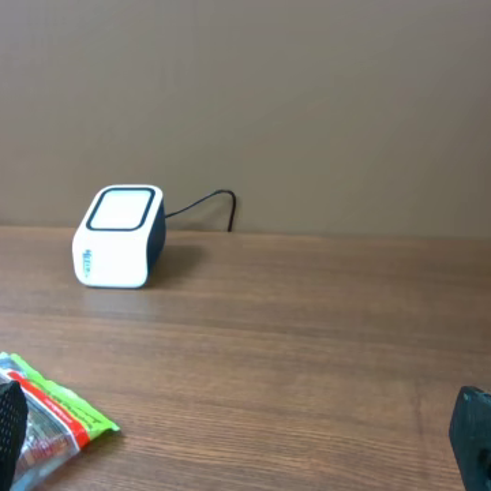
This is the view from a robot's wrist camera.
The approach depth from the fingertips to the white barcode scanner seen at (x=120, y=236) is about 15.1 in.
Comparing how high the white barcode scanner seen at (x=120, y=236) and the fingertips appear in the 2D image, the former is higher.
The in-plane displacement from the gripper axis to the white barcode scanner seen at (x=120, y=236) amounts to 5.3 in to the left and 5.0 in down.
